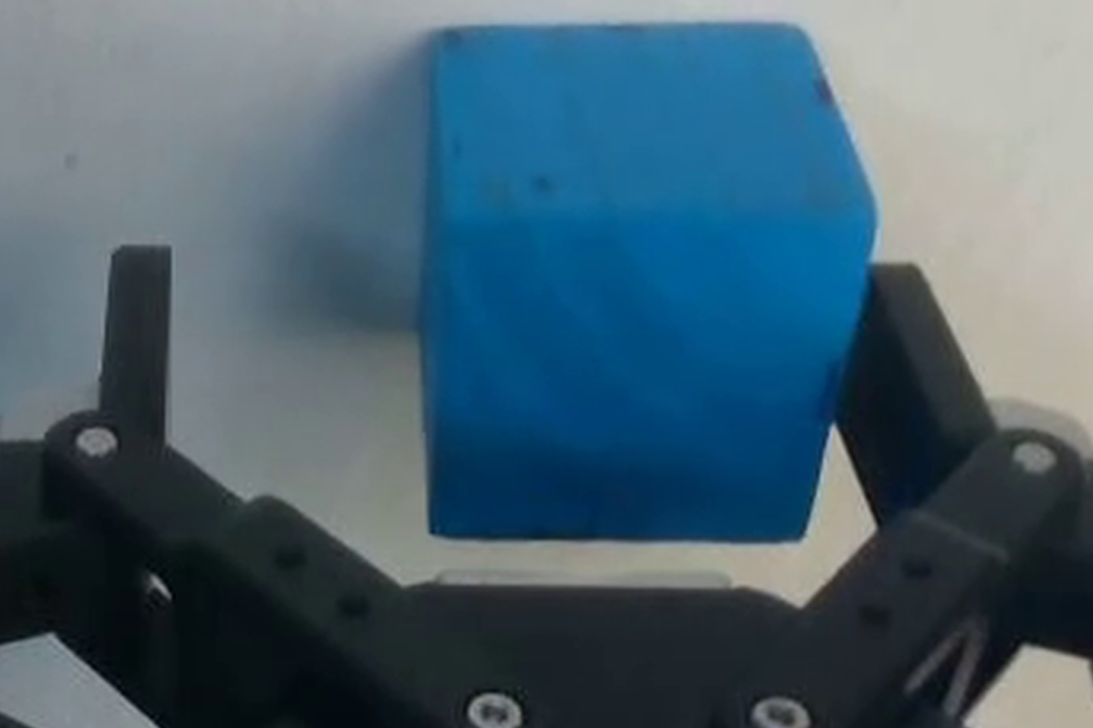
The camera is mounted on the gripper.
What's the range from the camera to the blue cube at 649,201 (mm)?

224mm

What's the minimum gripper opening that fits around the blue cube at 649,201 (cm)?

5.1cm

